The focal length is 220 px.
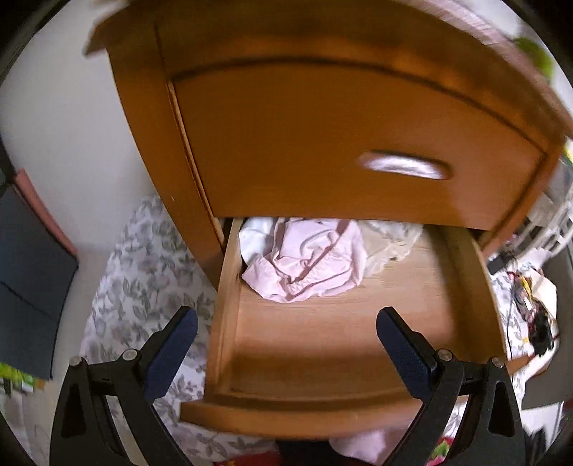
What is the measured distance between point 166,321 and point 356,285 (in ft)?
1.35

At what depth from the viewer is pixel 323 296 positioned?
0.28 m

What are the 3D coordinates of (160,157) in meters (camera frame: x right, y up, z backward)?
(-0.107, 0.076, -0.155)

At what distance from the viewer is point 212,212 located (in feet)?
0.73

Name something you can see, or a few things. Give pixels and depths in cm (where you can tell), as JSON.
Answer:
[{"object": "cream lace cloth", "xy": [390, 240]}, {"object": "grey floral sheet", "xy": [143, 280], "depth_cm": 48.3}, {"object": "crumpled pink garment", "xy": [308, 261], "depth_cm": 25.8}]

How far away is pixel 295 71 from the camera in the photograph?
0.351 ft

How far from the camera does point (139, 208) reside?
2.097 ft

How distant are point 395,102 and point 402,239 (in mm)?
209

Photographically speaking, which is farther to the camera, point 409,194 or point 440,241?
point 440,241

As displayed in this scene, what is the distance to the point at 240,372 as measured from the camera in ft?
0.72

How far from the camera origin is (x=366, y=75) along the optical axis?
10.4cm

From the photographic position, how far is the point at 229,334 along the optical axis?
0.22 meters

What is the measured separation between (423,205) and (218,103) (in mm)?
214

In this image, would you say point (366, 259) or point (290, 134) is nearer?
point (290, 134)

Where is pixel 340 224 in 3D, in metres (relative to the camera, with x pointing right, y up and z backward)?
(0.064, 0.025, -0.248)

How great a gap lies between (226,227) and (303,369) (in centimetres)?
19.4

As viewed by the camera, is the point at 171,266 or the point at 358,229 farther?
the point at 171,266

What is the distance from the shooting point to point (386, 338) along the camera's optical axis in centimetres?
9.8
